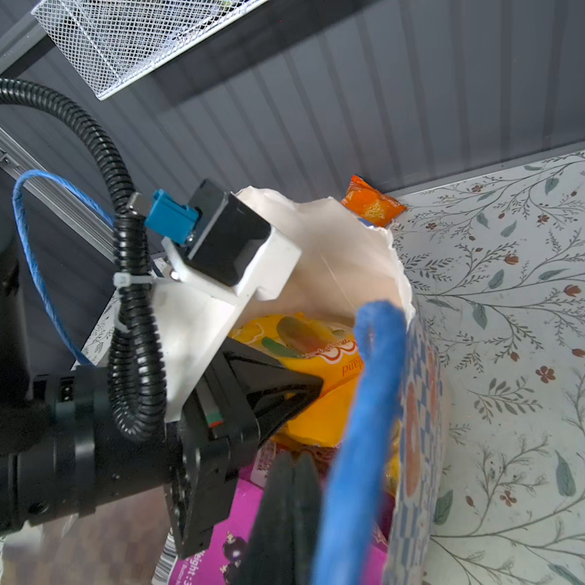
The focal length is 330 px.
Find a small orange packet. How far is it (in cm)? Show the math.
Pixel: (377, 208)
Edge pixels: (347, 189), (393, 218)
Apparent size = √((393 - 347)² + (218 - 189)²) = 54 px
True size ≈ 9.7 cm
Distance = focal length · true size / apparent size = 330 · 9.7 / 54 = 59.3 cm
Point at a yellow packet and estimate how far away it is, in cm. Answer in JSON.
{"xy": [312, 346], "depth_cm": 28.9}
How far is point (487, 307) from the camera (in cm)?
41.2
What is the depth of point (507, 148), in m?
0.541
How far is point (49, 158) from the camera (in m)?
0.738
